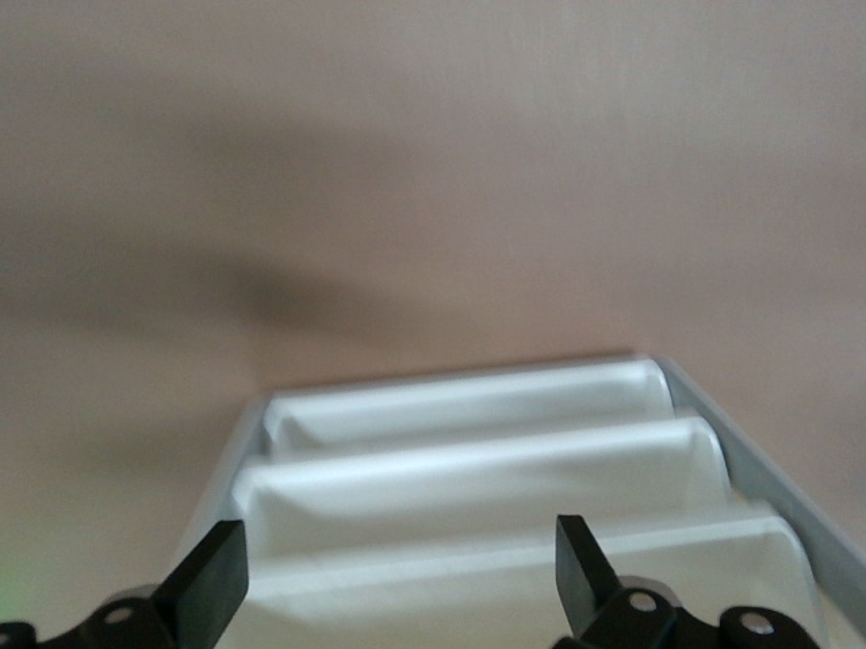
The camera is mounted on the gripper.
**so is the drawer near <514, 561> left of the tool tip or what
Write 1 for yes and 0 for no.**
0

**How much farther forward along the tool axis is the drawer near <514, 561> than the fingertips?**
2.2 in.

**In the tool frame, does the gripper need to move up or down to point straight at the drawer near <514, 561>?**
Down.

